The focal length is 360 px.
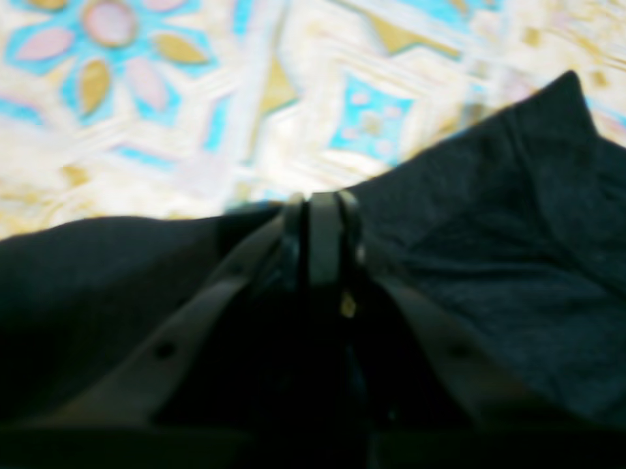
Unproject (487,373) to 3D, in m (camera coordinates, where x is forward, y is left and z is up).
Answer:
(0.060, -0.030, -0.024)

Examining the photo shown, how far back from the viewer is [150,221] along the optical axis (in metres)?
0.112

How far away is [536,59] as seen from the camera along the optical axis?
139 mm

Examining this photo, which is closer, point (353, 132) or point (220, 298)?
point (220, 298)

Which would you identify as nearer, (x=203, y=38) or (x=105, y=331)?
(x=105, y=331)

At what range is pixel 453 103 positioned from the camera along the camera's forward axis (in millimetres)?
133

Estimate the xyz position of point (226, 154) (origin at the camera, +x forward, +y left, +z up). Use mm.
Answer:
(120, 29, 27)

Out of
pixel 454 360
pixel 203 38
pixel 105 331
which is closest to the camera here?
pixel 454 360

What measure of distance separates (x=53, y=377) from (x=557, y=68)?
205 mm

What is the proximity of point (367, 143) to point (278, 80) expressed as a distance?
0.038 metres

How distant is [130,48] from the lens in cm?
11.6

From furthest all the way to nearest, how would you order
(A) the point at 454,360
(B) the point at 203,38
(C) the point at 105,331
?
(B) the point at 203,38 → (C) the point at 105,331 → (A) the point at 454,360

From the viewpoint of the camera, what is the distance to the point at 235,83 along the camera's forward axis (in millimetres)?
121

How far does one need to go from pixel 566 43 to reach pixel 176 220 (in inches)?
6.54

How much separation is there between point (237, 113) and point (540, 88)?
118mm

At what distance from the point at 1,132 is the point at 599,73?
8.64 inches

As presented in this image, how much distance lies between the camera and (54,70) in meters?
0.112

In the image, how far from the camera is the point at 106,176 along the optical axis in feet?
0.373

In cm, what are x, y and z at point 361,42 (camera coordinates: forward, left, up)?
(12.9, -1.8, 7.0)

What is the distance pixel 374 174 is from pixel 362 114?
0.073 feet

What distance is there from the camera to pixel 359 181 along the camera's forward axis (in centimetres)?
12.6

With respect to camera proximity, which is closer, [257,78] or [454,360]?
[454,360]

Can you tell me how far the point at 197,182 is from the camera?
0.387 feet
